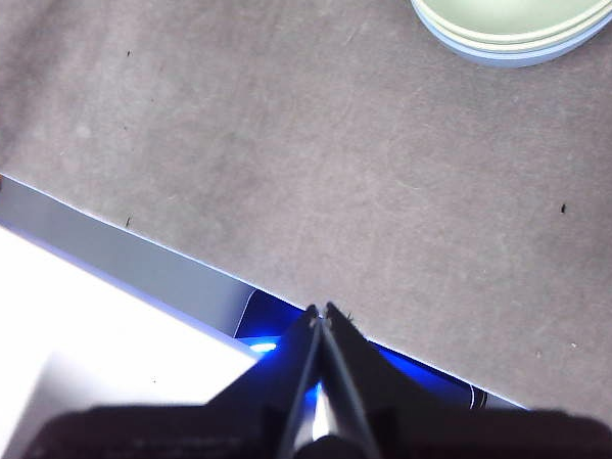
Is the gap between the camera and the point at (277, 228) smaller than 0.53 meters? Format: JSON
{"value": true}
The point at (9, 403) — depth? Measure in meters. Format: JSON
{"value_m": 0.461}
